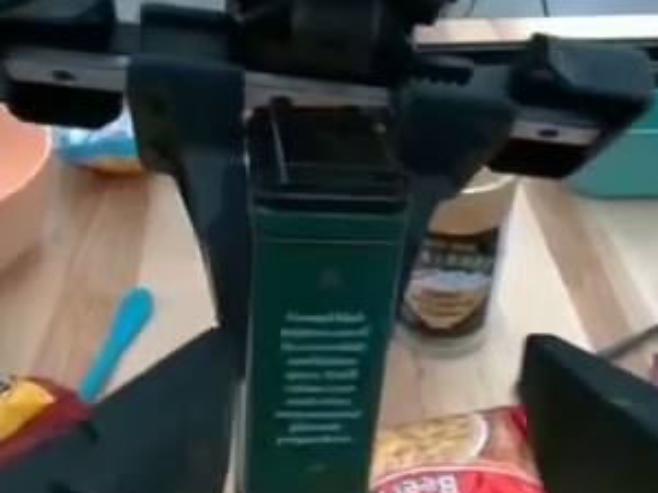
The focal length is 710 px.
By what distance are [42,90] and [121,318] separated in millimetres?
229

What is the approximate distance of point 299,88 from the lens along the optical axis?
0.651ft

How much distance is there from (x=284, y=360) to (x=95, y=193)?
0.414 metres

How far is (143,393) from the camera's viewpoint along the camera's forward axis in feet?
0.264

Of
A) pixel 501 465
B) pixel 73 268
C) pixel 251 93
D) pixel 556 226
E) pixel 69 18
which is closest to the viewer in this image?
pixel 69 18

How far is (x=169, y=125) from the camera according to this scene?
179 mm

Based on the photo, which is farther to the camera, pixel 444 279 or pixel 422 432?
pixel 444 279

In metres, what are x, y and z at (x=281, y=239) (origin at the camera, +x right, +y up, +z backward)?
(-0.009, 0.001, -0.132)

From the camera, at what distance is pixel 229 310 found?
16.9 centimetres

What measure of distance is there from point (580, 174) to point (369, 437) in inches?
15.52

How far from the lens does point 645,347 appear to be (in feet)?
1.306

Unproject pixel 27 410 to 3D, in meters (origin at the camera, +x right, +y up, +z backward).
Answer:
(-0.141, -0.077, -0.331)

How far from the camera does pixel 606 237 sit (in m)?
0.475

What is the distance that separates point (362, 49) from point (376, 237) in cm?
7.1

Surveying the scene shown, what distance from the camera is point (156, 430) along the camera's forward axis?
71 mm

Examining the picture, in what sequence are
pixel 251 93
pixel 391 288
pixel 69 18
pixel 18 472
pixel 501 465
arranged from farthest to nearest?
1. pixel 501 465
2. pixel 251 93
3. pixel 69 18
4. pixel 391 288
5. pixel 18 472

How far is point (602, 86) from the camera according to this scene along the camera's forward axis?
0.618ft

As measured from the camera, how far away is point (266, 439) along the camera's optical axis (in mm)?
149

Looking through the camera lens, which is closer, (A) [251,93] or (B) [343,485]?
(B) [343,485]

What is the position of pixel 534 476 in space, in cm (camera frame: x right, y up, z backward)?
(8.3, -9.3, -29.1)

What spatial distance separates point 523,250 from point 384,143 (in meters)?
0.334

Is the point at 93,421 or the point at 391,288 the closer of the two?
the point at 93,421

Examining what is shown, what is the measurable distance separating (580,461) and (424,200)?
0.107m
